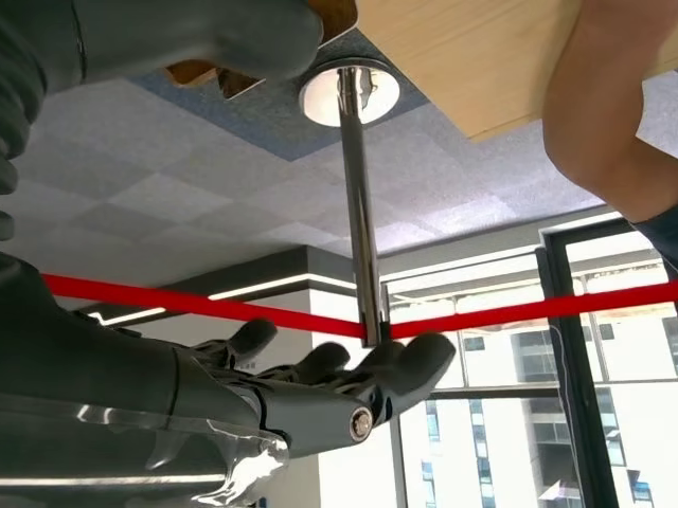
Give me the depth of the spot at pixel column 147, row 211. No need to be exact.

94 inches

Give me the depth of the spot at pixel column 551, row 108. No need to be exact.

16 inches

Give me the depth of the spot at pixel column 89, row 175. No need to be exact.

78 inches

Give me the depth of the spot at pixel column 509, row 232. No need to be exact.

120 inches

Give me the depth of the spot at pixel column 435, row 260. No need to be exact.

128 inches

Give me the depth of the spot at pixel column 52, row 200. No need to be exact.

85 inches

